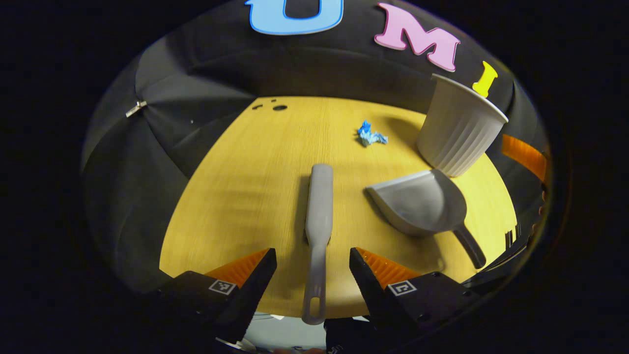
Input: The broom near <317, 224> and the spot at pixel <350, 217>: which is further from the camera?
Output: the spot at pixel <350, 217>
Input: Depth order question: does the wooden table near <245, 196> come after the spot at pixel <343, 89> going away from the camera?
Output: no
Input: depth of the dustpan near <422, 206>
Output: about 25.0 centimeters
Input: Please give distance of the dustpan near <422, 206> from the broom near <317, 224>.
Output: about 22.1 centimeters
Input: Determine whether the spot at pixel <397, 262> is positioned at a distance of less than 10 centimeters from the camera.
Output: no
